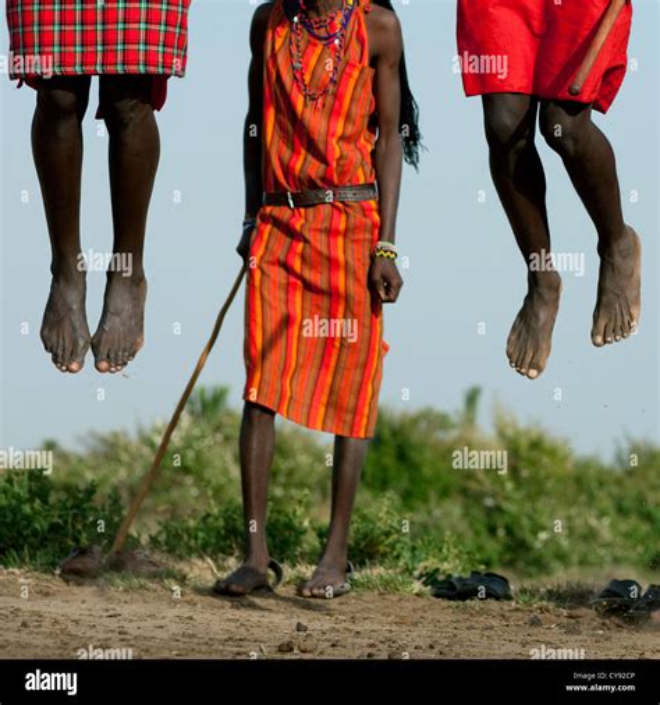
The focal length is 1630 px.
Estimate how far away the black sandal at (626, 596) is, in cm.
784.0
